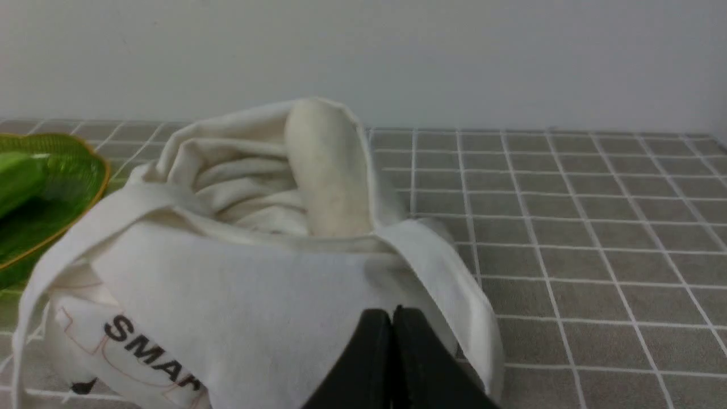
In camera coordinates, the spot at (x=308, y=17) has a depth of 50 cm.
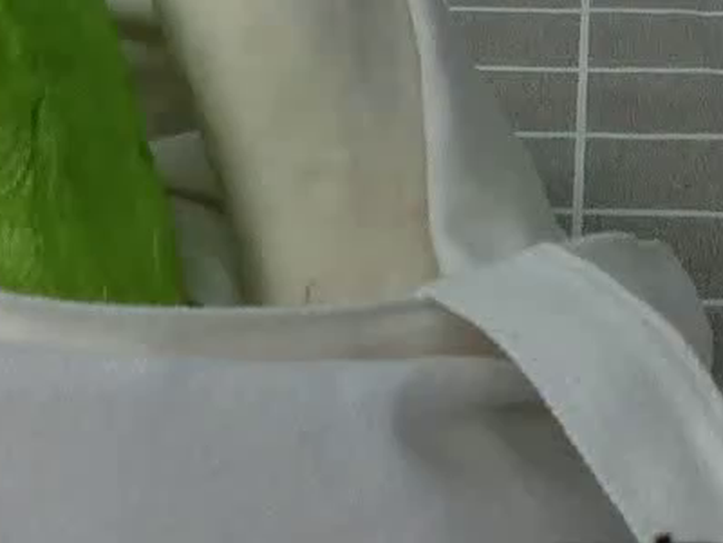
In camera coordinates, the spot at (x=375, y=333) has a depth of 20 cm.
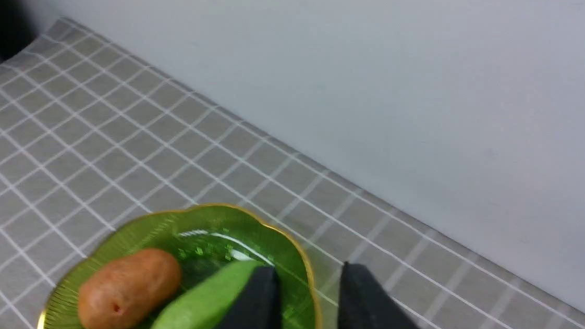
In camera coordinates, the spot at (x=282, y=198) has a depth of 50 cm.
